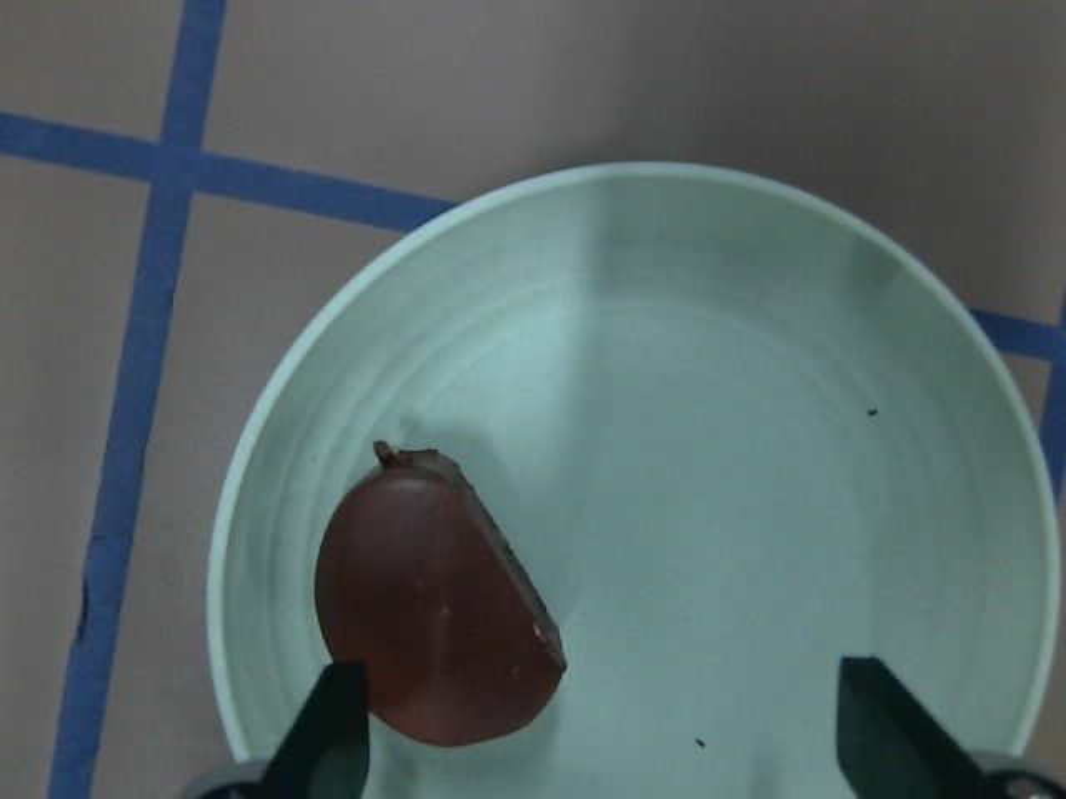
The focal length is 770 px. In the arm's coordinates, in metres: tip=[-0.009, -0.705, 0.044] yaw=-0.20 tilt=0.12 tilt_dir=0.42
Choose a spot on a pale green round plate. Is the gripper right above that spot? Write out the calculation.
Pale green round plate: at (750, 450)
Where the gripper would land: (571, 621)
Error right in the picture: about 0.047 m
Error up in the picture: about 0.043 m
Picture right, in the arm's axes = (cos(yaw), sin(yaw)) = (cos(-0.20), sin(-0.20)) = (0.980, -0.199)
Picture up, in the arm's axes = (-sin(yaw), cos(yaw)) = (0.199, 0.980)
Move = error right * picture right + error up * picture up = 0.047 * (0.980, -0.199) + 0.043 * (0.199, 0.980) = (0.055, 0.033) m
Goal = tip + move = (-0.009, -0.705) + (0.055, 0.033) = (0.046, -0.672) m
Distance to move = sqrt(0.055^2 + 0.033^2) = 0.064 m
Lined up (within 0.02 m)? 0.064 >= 0.02, so no
